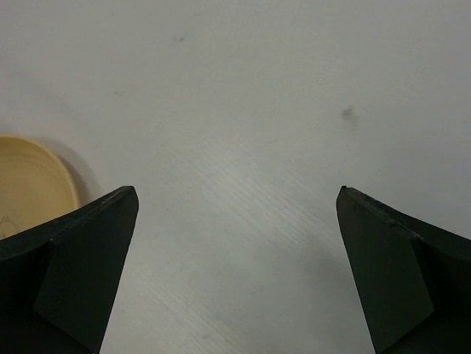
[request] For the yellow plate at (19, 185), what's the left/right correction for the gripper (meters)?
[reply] 0.217 meters left.
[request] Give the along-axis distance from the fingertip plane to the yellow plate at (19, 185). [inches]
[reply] 4.2 inches.
